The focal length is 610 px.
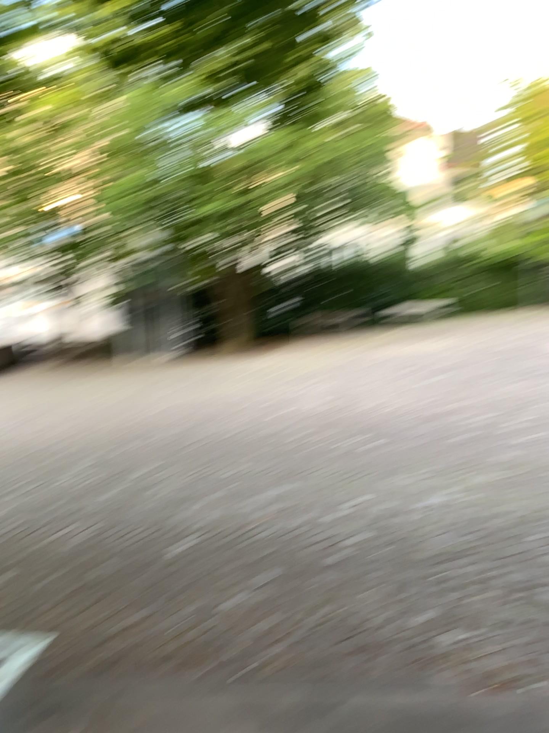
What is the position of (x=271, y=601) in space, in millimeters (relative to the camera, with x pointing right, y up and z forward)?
(-22, -1320, 3400)

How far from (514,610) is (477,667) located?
581 mm

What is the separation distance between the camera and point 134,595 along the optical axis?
142 inches

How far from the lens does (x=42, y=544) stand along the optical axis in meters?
4.69

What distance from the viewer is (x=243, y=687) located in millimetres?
2555

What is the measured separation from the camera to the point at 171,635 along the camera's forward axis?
311 cm

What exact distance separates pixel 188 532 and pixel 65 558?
88 cm

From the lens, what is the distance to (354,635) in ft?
9.74

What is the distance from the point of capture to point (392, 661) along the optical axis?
2.72 meters

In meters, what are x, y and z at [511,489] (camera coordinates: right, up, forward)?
(1.81, -0.96, 4.67)

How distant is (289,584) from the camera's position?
11.8ft

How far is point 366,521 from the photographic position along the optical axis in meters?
4.41

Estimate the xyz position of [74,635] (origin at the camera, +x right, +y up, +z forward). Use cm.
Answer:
(-105, -141, 318)

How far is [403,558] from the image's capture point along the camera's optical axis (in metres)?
3.77

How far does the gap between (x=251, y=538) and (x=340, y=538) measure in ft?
2.08
